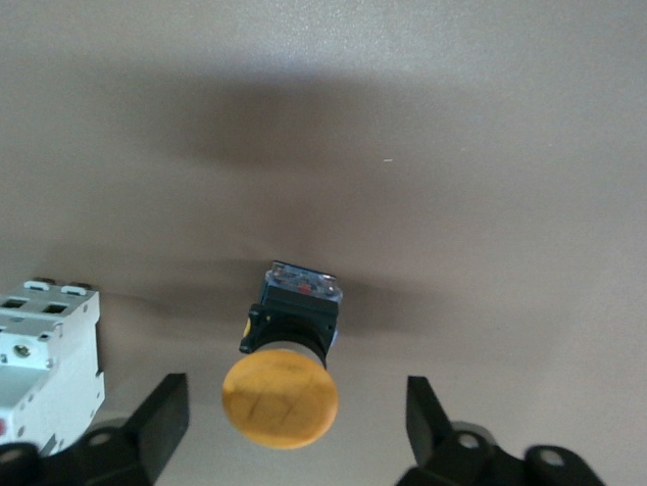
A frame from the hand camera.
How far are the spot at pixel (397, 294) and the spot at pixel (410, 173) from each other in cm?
6.3cm
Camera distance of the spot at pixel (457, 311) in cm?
20.9cm
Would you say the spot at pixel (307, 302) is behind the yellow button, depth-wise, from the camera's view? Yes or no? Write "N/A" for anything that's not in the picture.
yes
